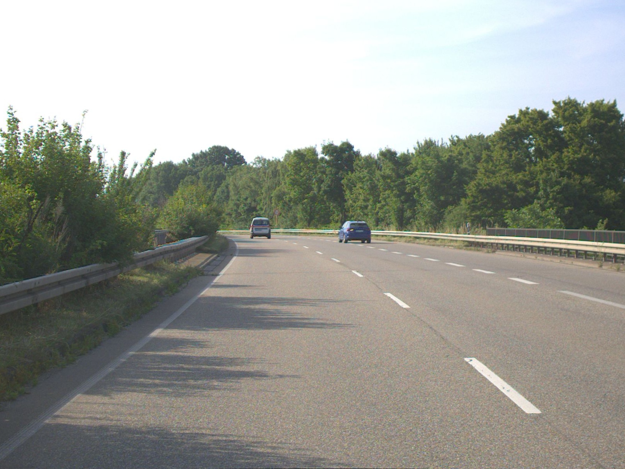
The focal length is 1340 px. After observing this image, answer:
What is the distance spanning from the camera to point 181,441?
9.13 m

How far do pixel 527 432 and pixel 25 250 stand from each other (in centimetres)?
819

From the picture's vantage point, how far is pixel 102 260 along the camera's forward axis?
66.6ft

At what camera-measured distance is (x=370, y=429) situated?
9711 millimetres

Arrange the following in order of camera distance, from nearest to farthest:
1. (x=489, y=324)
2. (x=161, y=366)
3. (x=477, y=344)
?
(x=161, y=366) < (x=477, y=344) < (x=489, y=324)

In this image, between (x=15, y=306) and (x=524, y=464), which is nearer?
(x=524, y=464)

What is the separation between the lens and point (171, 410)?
10522 mm

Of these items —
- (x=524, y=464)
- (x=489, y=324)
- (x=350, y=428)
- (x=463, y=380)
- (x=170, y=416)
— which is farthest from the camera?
(x=489, y=324)

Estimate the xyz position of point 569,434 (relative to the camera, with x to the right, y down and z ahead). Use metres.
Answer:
(1.83, 1.41, 9.52)

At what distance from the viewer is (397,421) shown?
10.1 m

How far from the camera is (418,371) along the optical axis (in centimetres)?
1334

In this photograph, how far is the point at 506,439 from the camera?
931 centimetres

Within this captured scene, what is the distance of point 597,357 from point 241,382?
175 inches

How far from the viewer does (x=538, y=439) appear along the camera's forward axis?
9321 millimetres

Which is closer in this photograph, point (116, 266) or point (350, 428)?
point (350, 428)

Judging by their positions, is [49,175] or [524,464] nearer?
[524,464]

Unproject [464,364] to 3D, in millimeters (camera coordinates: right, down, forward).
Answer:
(1572, 1340, 13865)

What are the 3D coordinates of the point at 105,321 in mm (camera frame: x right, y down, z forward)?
(-2512, 1047, 16252)

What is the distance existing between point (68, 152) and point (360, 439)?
1236 centimetres

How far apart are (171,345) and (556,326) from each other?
575cm

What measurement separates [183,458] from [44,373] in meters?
4.22

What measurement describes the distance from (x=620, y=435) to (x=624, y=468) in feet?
4.44

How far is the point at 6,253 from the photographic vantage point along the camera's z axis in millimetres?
13914
